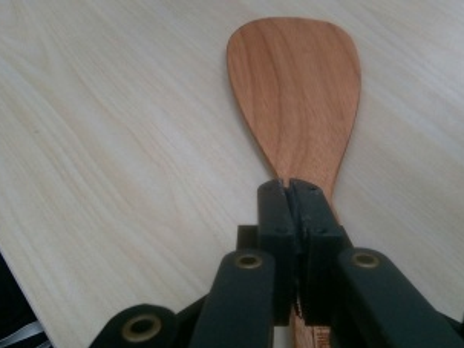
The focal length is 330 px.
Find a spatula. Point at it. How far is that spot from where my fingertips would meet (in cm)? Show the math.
Where the fingertips would meet: at (281, 203), depth ~ 11.2 cm
Spatula: at (293, 60), depth ~ 19.4 cm
Ahead = object depth - fingertip depth = 19.4 - 11.2 = 8.2 cm
Right of the fingertips ~ 1.3 cm
Down from the fingertips ~ -7.8 cm
Total distance = sqrt(ahead**2 + right**2 + down**2) = sqrt(8.2**2 + 1.3**2 + (-7.8)**2) = 11.4 cm
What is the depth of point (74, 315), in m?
0.135
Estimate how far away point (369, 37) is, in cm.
22.3
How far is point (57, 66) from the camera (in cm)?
19.6
